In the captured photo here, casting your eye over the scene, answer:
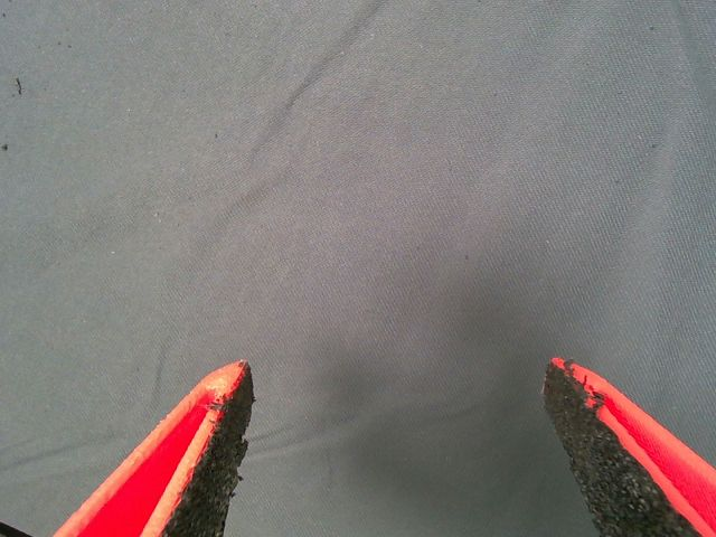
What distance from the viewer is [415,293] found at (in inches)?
6.30

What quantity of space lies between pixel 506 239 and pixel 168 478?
0.426ft

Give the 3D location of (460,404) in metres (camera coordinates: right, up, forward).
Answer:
(0.038, -0.049, 0.166)

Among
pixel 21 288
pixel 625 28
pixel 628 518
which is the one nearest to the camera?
pixel 628 518

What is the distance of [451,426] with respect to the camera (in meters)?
0.17

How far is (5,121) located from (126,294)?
3.04 inches

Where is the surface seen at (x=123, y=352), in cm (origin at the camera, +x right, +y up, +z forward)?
(-9.4, -3.0, 16.9)

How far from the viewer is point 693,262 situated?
0.15 m

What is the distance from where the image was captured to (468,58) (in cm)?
14.7

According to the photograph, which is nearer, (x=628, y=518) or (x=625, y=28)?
(x=628, y=518)

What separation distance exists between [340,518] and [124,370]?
10.6cm

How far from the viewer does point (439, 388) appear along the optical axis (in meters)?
0.17

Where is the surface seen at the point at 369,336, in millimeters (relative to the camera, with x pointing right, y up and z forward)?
(3, -22, 163)

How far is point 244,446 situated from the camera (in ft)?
0.30

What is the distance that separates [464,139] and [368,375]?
94 mm

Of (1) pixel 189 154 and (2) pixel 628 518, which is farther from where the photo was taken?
(1) pixel 189 154

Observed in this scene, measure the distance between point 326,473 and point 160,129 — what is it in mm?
147

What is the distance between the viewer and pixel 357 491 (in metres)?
0.17

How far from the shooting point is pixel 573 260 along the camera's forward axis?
0.16 m

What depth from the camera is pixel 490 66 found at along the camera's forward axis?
0.484 feet

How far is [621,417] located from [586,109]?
11.4cm

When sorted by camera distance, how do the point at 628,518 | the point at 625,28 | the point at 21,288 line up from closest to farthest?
1. the point at 628,518
2. the point at 625,28
3. the point at 21,288
